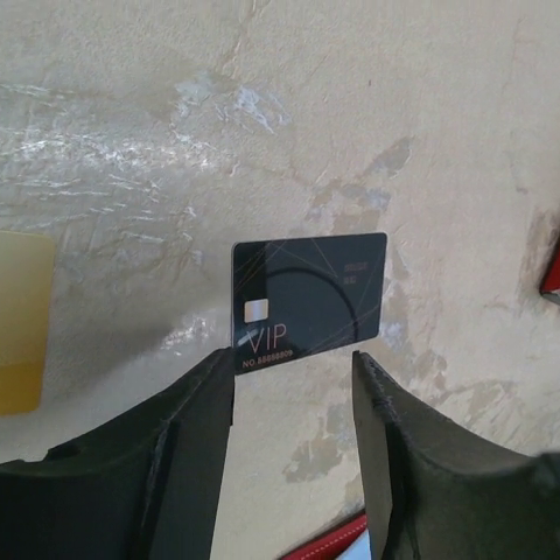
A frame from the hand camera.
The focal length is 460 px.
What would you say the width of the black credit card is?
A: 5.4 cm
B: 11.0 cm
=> A
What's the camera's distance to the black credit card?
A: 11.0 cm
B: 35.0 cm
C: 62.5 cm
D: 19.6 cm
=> D
